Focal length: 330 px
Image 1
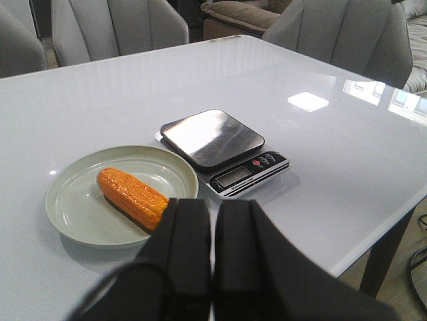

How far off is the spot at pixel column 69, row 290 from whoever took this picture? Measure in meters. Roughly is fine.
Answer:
About 0.35 m
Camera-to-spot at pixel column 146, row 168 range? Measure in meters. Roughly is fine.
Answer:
About 0.51 m
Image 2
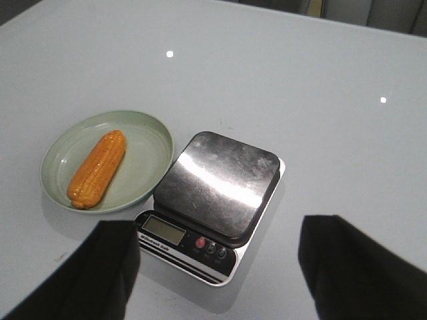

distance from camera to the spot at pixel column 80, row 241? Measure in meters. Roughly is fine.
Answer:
About 0.43 m
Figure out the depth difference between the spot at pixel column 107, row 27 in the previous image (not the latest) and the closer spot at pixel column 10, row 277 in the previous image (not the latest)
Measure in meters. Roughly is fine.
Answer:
About 0.82 m
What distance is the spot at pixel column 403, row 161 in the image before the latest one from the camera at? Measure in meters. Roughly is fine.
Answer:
About 0.58 m
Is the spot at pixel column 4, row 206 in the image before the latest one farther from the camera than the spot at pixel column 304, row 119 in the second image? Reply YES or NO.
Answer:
NO
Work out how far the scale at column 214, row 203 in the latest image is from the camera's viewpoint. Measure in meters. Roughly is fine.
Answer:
About 0.41 m
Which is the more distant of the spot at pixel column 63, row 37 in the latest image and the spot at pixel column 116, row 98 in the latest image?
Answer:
The spot at pixel column 63, row 37 in the latest image
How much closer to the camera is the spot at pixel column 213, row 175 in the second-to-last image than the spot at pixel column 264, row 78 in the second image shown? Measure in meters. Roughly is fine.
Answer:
0.15 m
